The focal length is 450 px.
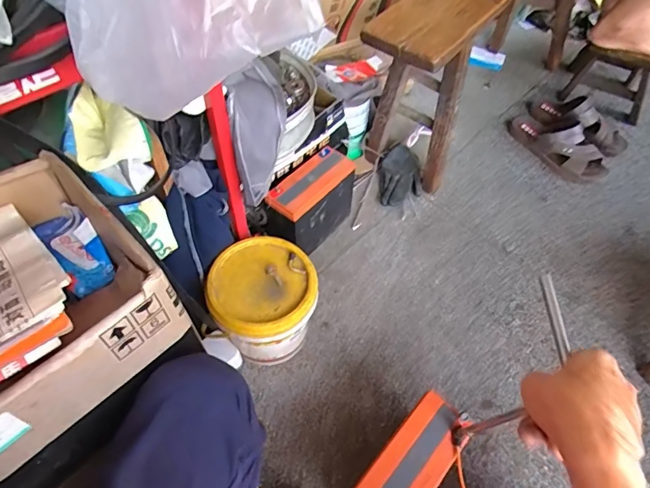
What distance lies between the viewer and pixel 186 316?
42.1cm

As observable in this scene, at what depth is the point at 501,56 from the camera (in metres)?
1.498

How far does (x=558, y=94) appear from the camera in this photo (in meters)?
1.347

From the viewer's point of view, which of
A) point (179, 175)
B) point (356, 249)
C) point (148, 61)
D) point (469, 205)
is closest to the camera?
point (148, 61)

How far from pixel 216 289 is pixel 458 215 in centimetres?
59.5

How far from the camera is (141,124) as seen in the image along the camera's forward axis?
553mm

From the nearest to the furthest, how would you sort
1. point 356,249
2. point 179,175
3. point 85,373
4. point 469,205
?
point 85,373 → point 179,175 → point 356,249 → point 469,205

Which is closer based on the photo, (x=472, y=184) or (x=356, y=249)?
(x=356, y=249)

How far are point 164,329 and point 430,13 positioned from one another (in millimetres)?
706

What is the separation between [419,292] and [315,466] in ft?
1.234

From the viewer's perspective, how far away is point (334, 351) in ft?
2.734

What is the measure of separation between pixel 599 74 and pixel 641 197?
1.837ft

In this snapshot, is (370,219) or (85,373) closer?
(85,373)

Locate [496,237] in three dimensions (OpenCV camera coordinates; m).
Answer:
(0.379, -0.014, 1.004)

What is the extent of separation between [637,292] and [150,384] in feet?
3.142

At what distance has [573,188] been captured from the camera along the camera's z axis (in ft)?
3.620

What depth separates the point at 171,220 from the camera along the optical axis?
2.176 feet

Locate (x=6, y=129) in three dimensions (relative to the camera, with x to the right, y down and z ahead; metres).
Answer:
(-0.295, -0.106, 0.421)

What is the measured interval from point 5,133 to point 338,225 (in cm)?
64.8

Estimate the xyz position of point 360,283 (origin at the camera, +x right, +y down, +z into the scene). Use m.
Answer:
(0.072, 0.079, 0.912)

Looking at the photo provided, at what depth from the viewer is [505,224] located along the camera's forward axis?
102.7 cm

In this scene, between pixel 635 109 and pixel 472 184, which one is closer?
pixel 472 184

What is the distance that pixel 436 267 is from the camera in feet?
3.107
